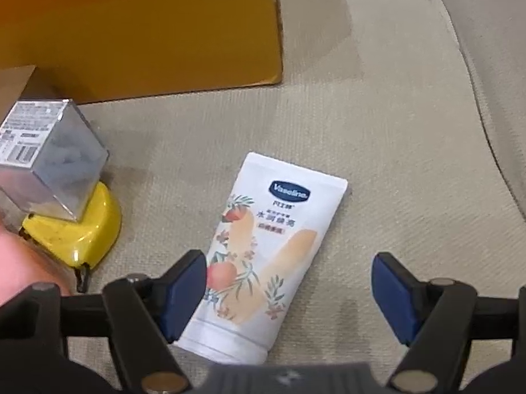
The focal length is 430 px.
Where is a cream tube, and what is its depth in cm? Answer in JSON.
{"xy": [266, 259], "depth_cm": 18.7}
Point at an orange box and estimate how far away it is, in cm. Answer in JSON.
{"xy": [114, 15], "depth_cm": 21.7}
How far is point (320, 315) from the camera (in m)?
0.192
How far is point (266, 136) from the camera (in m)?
0.253
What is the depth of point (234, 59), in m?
0.252
